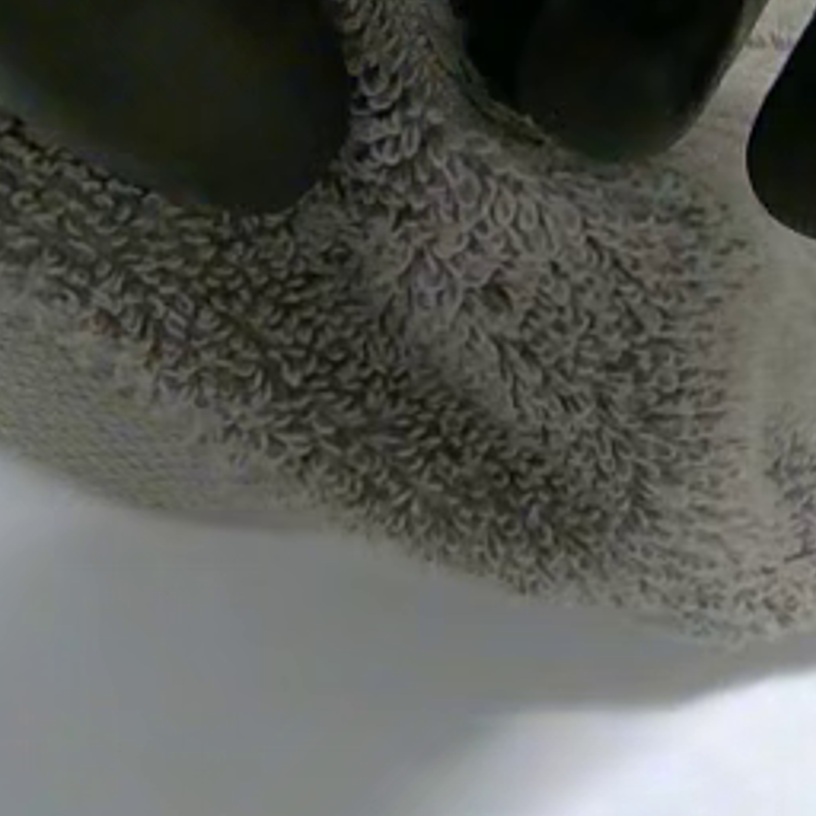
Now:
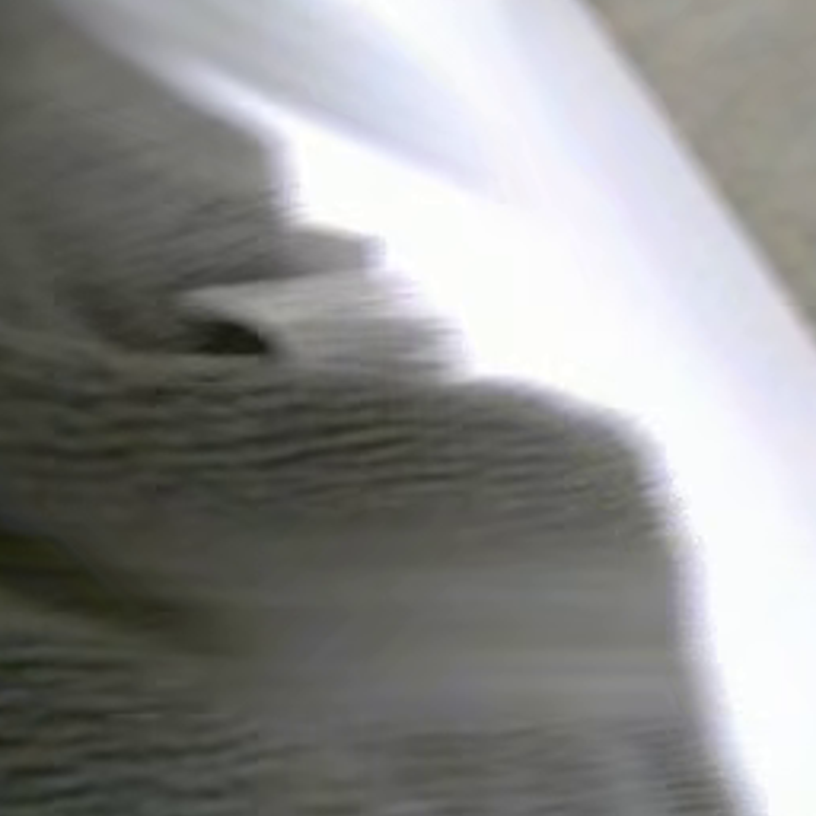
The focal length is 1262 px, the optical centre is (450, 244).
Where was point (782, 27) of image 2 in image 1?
out of view
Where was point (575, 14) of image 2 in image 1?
out of view
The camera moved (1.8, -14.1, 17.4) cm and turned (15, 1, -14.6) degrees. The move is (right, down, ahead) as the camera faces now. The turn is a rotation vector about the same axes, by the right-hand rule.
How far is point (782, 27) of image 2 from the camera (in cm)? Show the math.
Match in image 1: out of view, so can't triangulate
Estimated depth ≈ 72.2 cm
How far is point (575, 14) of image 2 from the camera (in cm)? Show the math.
Match in image 1: out of view, so can't triangulate
Estimated depth ≈ 78.3 cm
